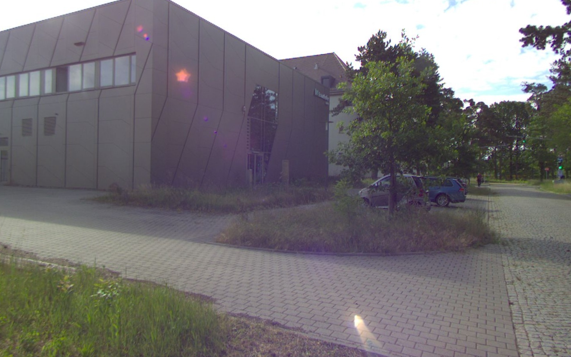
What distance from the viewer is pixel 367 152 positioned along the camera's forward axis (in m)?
13.3

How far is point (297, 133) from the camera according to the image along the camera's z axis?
125ft

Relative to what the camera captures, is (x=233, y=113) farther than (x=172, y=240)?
Yes

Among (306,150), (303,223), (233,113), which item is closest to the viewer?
(303,223)

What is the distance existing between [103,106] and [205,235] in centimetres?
1608

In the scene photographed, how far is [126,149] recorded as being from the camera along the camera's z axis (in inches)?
854

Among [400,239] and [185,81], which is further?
[185,81]

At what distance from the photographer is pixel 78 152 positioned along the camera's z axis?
23159 mm

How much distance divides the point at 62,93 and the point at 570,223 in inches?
972

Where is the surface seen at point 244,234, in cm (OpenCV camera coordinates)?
(-84, 110, 866)

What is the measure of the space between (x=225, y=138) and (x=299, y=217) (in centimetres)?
1845

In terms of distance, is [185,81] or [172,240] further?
[185,81]

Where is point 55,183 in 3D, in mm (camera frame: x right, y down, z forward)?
(-13666, 264, 24139)

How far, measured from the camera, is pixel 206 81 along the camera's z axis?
989 inches

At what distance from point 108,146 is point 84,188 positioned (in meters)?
2.94

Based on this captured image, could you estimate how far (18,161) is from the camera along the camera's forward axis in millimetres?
25753

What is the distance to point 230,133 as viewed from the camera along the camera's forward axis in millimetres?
27777

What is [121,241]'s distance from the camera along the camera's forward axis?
8328mm

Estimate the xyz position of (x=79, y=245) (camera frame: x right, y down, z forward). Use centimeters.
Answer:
(-388, 122, 774)

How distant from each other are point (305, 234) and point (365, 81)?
23.1 feet

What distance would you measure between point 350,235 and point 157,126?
50.6ft

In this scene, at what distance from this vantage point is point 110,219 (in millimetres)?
11556

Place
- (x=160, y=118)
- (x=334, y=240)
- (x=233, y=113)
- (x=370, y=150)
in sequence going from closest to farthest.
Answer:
(x=334, y=240) → (x=370, y=150) → (x=160, y=118) → (x=233, y=113)
